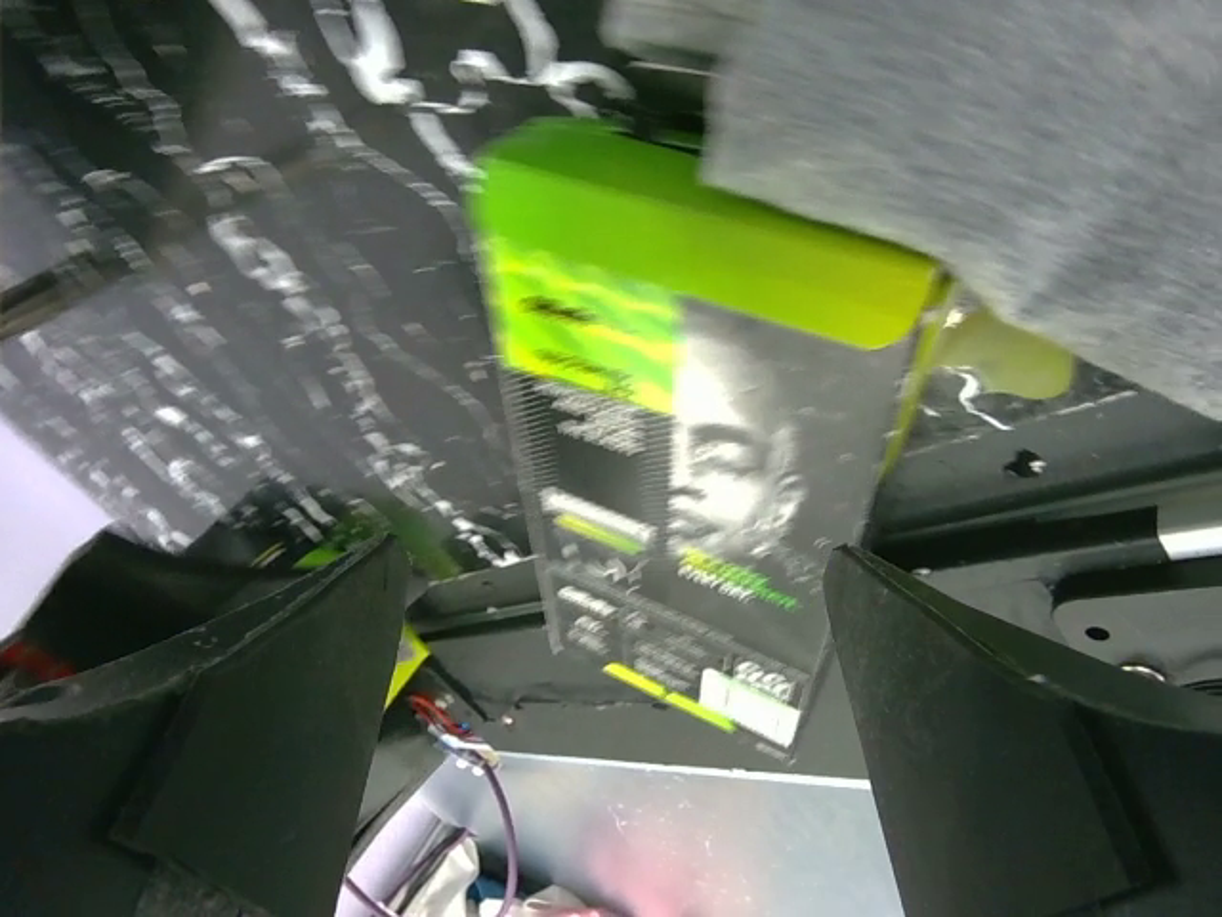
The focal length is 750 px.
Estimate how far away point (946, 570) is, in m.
0.24
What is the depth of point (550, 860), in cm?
74.8
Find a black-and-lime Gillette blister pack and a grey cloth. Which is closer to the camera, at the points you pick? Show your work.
Black-and-lime Gillette blister pack: at (711, 352), depth ≈ 15.7 cm
Grey cloth: at (1033, 142), depth ≈ 11.7 cm
Depths: 11.7 < 15.7
Closer to the camera: grey cloth
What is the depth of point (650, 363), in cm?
16.8
